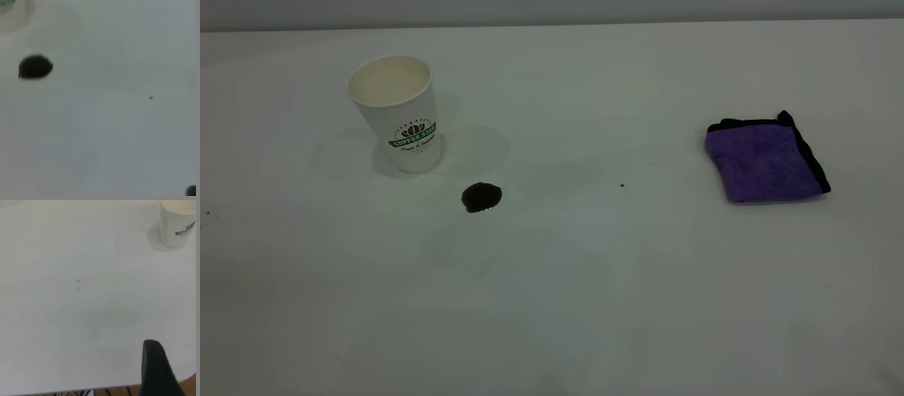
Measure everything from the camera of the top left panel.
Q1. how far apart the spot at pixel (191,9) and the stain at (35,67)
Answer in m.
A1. 0.232m

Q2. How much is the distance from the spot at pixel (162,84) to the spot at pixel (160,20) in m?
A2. 0.108m

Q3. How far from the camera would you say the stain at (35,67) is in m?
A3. 0.650m

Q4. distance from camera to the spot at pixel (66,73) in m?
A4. 0.638m

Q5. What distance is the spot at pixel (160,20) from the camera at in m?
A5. 0.666m

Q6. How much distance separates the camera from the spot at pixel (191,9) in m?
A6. 0.671m

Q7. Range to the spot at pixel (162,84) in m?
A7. 0.609m

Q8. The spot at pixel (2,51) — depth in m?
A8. 0.673m

